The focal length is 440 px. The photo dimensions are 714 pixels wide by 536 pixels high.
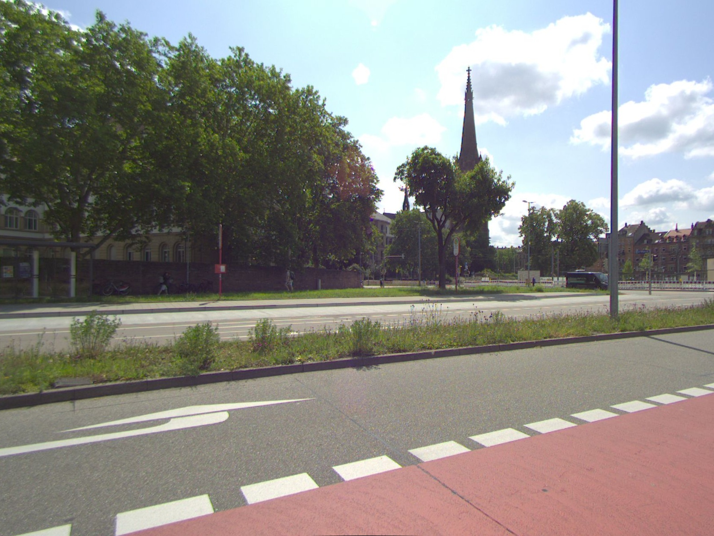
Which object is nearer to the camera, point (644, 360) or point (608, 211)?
point (644, 360)

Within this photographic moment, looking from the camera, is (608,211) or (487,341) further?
(608,211)

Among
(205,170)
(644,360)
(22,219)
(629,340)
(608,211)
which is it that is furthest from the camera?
(22,219)

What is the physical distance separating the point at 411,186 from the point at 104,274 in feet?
73.4

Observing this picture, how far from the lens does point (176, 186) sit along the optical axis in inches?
1031

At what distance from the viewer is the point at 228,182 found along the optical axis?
32.6 metres

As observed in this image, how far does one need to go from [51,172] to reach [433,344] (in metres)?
27.0

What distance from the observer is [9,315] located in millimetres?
15366

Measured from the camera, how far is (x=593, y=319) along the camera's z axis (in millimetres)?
10483

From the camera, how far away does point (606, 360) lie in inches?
284

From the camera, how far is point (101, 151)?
78.5 feet

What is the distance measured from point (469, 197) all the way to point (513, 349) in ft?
83.7

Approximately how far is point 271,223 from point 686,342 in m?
32.9

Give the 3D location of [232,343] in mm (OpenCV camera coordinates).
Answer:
(-2108, 1235, 7509)

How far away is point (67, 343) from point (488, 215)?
32079 millimetres

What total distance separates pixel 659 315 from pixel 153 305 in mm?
17509

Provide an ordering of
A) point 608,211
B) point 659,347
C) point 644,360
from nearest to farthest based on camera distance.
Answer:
point 644,360, point 659,347, point 608,211

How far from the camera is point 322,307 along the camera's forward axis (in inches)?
755

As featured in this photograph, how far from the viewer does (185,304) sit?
18.3 meters

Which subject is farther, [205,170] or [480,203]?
[480,203]

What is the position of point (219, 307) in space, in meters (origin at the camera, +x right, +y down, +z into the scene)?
(-5.77, 1.59, 18.65)

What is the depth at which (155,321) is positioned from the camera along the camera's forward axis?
13959 millimetres

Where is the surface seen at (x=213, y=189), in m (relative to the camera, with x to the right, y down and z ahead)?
(-9.99, -5.28, 31.12)
